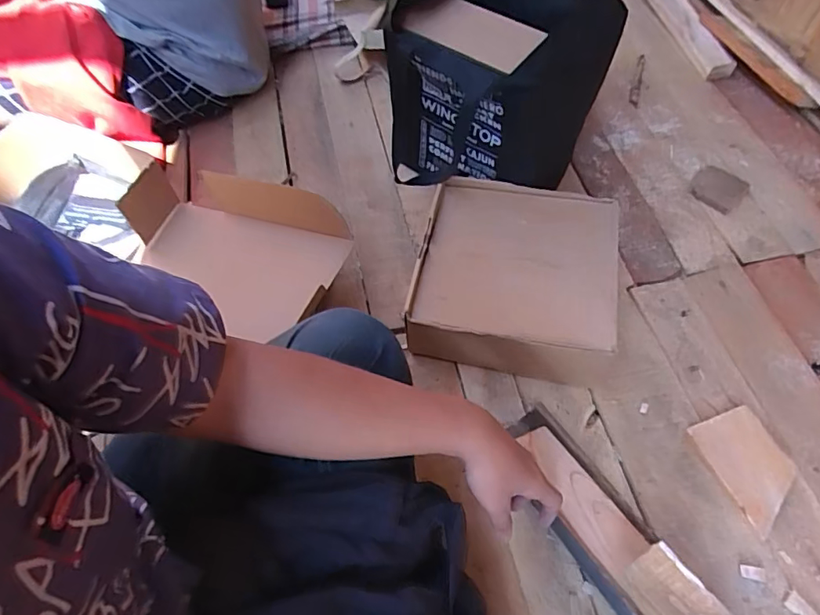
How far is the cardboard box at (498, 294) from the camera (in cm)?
72.0
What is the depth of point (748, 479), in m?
0.62
